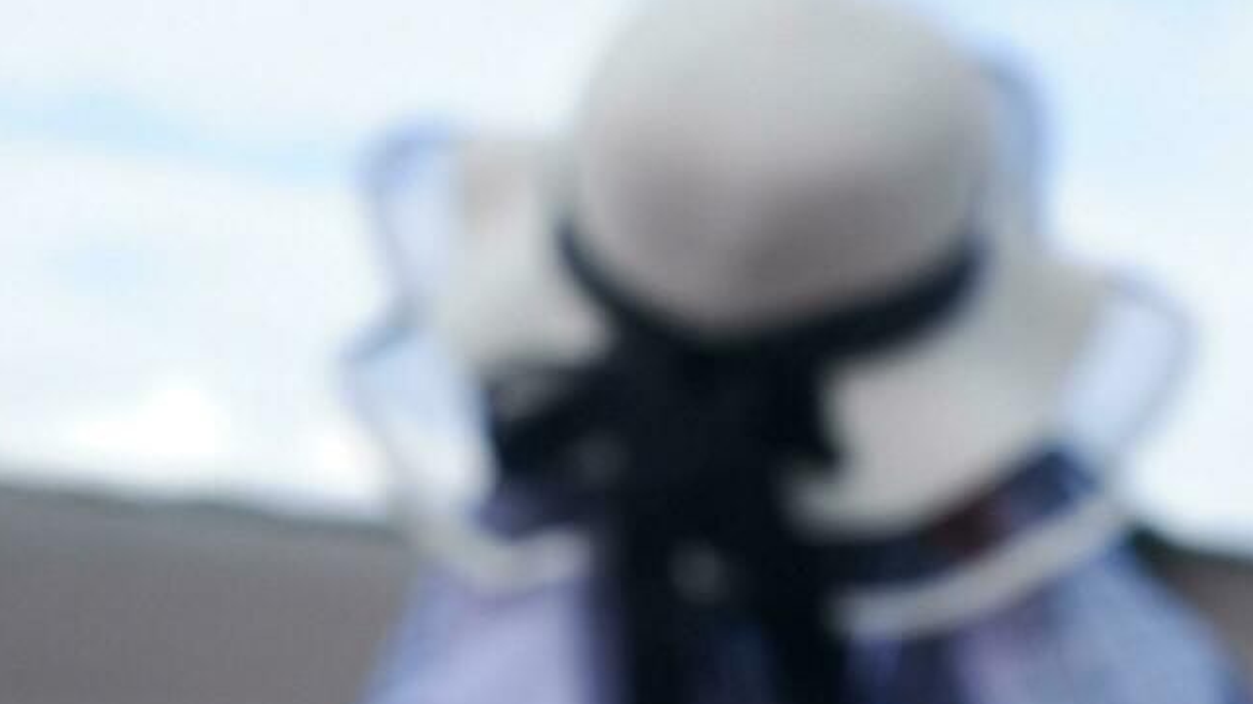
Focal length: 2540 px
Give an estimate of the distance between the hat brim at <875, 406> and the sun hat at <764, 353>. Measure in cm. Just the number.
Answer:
6.1
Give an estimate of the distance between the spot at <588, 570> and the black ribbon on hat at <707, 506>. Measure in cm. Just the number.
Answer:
7.3
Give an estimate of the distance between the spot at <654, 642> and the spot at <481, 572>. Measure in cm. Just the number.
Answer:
10.1
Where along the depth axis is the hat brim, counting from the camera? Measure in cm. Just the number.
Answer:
120.0
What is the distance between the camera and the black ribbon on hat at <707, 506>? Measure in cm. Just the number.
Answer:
114.2
